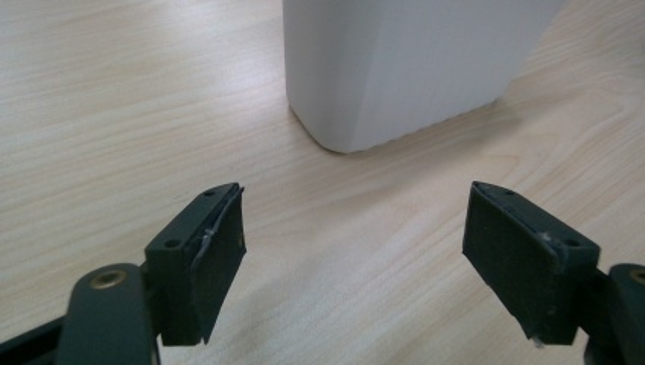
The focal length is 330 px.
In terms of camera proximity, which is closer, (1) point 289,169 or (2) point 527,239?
(2) point 527,239

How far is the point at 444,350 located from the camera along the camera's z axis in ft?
0.426

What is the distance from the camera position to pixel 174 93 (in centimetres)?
20.4

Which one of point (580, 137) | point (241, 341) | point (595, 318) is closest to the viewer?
point (595, 318)

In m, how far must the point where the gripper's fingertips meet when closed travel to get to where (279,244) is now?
0.051

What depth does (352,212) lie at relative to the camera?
16.4cm

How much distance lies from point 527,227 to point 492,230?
0.012m

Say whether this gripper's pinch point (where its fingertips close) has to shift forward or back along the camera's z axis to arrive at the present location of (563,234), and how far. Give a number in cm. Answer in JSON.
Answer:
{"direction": "back", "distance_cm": 4.5}

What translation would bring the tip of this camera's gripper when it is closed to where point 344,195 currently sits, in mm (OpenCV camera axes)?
(1, -1, 56)

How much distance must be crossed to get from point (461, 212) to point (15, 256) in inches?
7.94

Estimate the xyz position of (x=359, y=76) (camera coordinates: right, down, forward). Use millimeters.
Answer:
(16, -45, 140)

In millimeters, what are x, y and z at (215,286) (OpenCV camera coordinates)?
(-25, 24, 78)

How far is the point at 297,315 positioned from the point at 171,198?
0.269ft

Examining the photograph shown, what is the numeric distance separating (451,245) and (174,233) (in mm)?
129

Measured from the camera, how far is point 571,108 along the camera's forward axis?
0.765 feet

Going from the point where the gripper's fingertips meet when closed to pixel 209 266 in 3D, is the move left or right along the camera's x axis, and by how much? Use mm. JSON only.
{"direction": "left", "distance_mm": 35}

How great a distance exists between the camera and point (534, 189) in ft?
0.606

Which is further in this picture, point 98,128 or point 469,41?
point 98,128

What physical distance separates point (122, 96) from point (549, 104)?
28.6 centimetres

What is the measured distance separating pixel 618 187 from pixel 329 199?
17.1cm

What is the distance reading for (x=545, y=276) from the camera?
0.221 ft

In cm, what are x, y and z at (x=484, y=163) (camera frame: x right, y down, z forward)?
(9.4, -1.1, 19.2)

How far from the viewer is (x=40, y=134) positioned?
17.5cm

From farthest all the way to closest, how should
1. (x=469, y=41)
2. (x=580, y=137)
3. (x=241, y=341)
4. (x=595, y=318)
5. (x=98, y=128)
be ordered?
(x=580, y=137) → (x=98, y=128) → (x=469, y=41) → (x=241, y=341) → (x=595, y=318)

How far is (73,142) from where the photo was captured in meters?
0.173

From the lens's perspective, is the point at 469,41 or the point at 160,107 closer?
the point at 469,41

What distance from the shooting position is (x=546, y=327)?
68 millimetres
